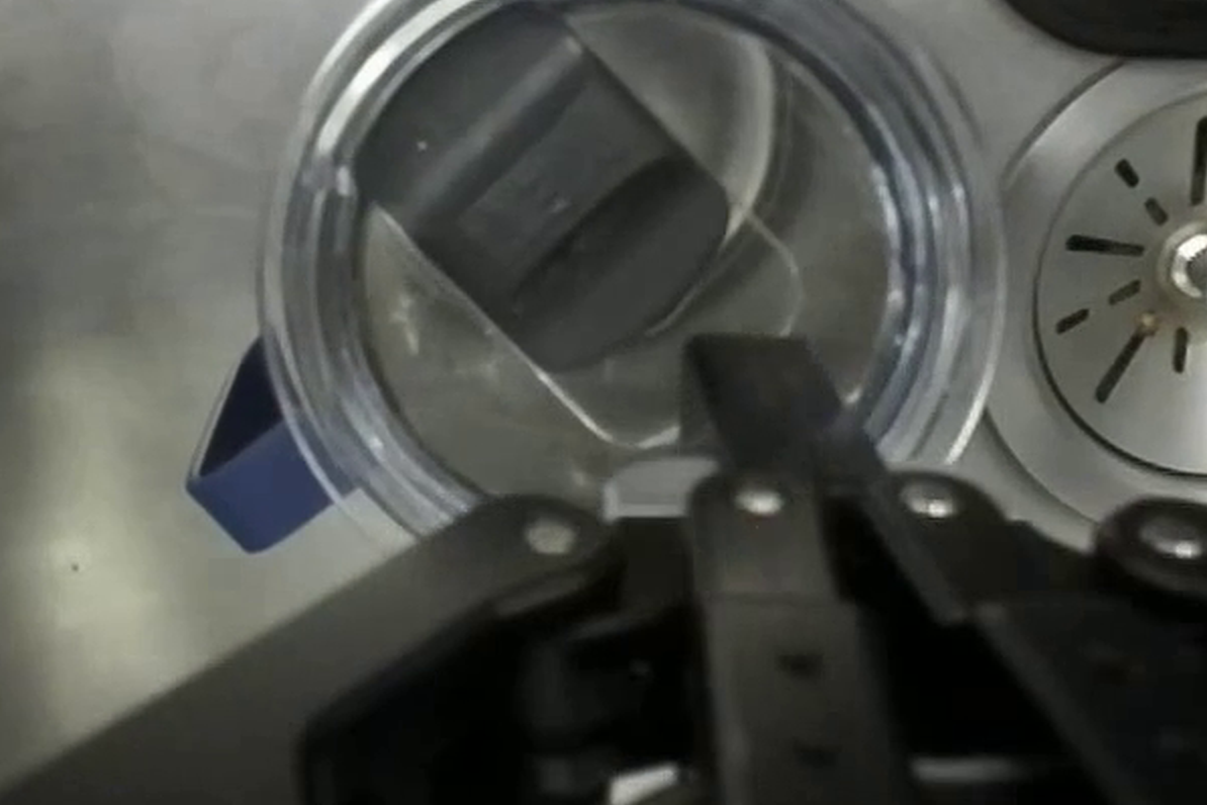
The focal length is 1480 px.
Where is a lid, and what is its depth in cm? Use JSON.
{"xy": [629, 152], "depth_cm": 18.4}
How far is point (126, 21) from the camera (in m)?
0.290
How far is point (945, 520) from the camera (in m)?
0.125
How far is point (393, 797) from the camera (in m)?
0.101
